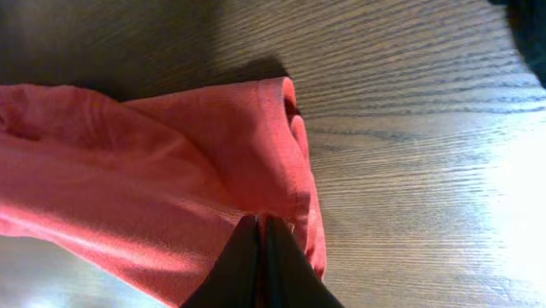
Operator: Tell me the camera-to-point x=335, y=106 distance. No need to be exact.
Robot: 0.17 m
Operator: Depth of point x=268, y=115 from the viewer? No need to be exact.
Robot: 0.17 m
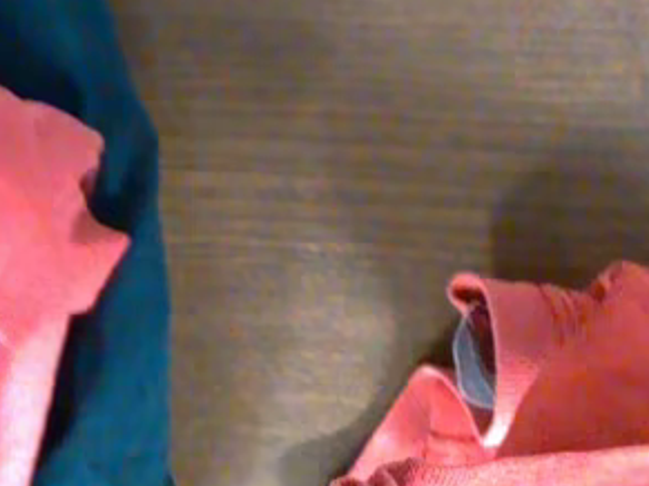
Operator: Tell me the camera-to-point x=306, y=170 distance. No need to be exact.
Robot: 0.22 m
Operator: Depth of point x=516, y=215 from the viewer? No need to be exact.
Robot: 0.22 m
